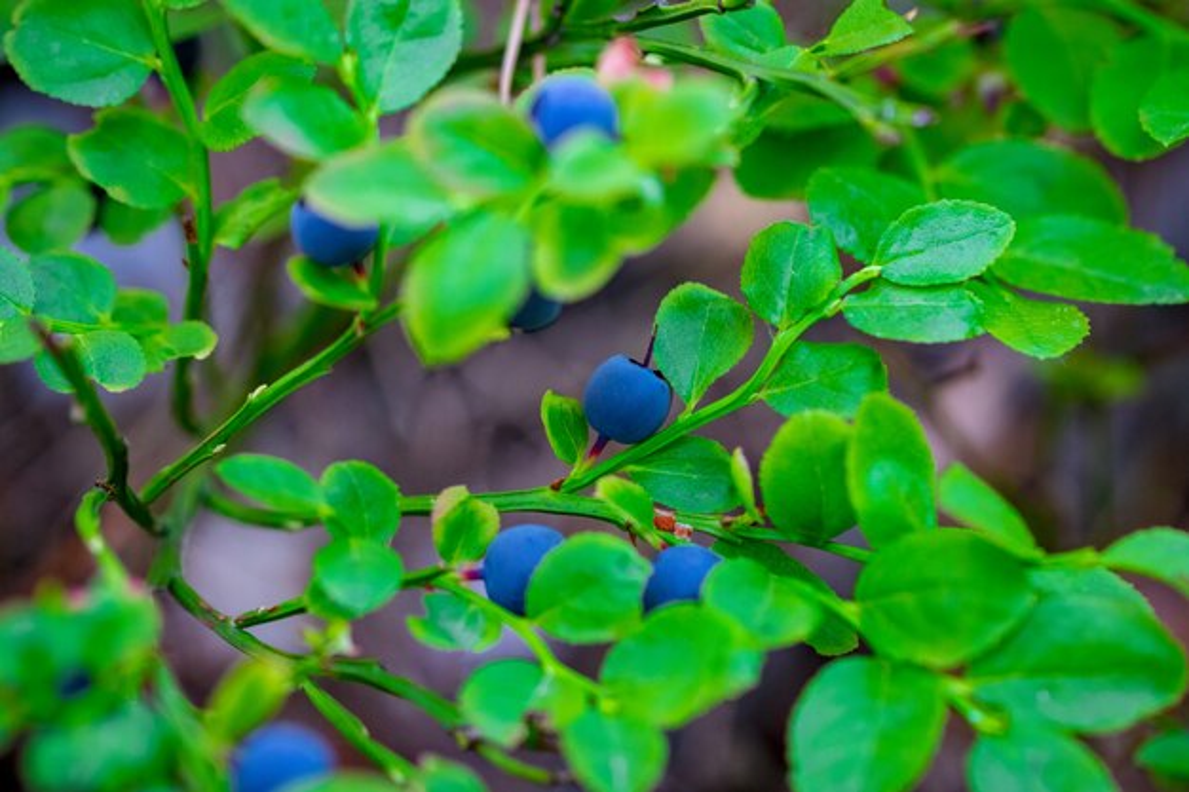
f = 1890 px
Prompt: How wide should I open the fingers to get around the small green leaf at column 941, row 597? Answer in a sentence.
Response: Edge to edge, the small green leaf at column 941, row 597 spans 0.5 inches.

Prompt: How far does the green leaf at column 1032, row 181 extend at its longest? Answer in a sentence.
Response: The estimate for the length of the green leaf at column 1032, row 181 is 0.8 inches.

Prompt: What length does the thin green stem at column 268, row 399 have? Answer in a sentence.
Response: The length of the thin green stem at column 268, row 399 is about 1.1 inches.

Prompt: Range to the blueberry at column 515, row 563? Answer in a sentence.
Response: The camera is separated from the blueberry at column 515, row 563 by 5.8 inches.

